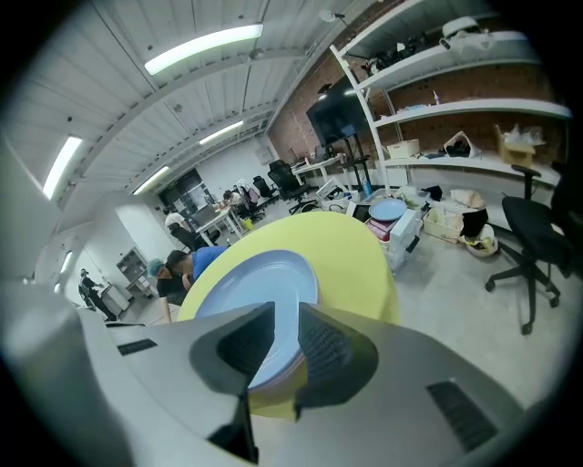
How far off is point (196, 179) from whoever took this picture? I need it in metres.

Maybe 4.33 m.

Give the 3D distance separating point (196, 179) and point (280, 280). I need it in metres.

Looks like 5.73 m.

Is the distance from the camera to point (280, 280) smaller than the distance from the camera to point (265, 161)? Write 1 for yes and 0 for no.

1

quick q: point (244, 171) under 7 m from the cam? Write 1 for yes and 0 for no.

1

